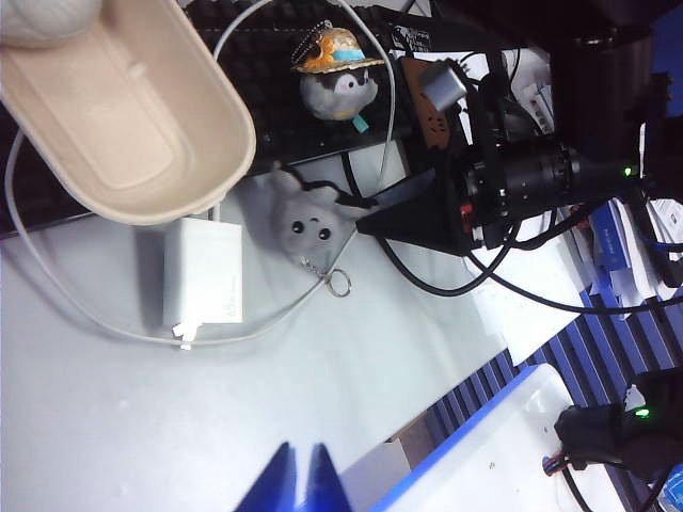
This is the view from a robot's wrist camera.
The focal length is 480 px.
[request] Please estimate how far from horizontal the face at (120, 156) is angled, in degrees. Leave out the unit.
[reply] 5
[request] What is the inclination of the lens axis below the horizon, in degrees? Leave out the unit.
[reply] 48
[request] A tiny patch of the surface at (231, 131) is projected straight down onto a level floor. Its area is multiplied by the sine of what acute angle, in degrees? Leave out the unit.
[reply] 21
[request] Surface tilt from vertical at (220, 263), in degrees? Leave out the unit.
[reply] 82
